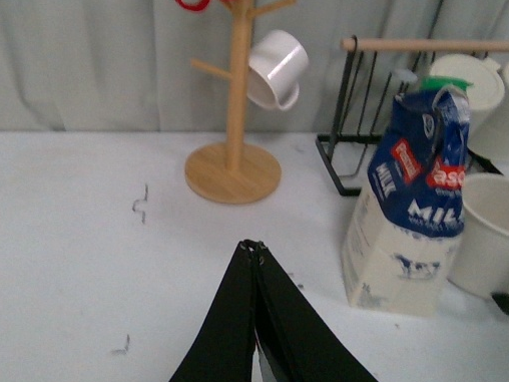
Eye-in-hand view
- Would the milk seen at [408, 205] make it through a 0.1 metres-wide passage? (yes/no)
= Yes.
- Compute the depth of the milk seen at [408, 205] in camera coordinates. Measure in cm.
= 28.2
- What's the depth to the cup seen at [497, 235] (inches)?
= 13.1
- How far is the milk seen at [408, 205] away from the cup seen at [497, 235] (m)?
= 0.118
